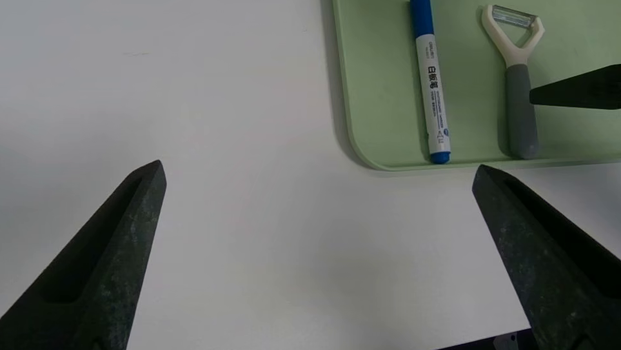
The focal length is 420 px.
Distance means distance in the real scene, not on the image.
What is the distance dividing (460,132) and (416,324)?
6.51 inches

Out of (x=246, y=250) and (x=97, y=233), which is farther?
(x=246, y=250)

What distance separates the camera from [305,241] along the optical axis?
30.2 cm

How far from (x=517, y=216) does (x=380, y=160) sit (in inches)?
9.08

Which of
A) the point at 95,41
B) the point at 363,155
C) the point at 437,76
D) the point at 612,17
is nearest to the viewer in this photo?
the point at 95,41

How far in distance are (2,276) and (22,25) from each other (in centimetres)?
15.7

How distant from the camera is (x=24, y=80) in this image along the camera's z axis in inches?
9.88

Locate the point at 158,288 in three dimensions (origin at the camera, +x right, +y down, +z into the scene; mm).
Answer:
(-98, 74, 260)

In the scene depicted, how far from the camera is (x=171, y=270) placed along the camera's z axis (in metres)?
0.265

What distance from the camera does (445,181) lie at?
13.99 inches

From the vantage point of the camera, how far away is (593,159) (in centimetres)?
42.3

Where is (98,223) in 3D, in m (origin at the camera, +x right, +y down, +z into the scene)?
(-0.048, 0.011, 0.090)

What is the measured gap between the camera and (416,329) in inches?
12.76

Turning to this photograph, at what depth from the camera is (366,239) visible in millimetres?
320

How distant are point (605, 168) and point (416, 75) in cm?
22.9

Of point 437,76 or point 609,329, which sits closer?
point 609,329

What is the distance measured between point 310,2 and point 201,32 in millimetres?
93

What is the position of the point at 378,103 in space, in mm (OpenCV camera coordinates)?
(54, -57, 341)

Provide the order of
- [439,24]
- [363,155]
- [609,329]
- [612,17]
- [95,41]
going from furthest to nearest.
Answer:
1. [612,17]
2. [439,24]
3. [363,155]
4. [95,41]
5. [609,329]

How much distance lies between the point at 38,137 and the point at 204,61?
0.119 meters

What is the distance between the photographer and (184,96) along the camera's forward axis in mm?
286

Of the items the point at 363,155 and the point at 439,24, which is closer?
the point at 363,155

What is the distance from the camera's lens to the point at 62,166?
0.251 m
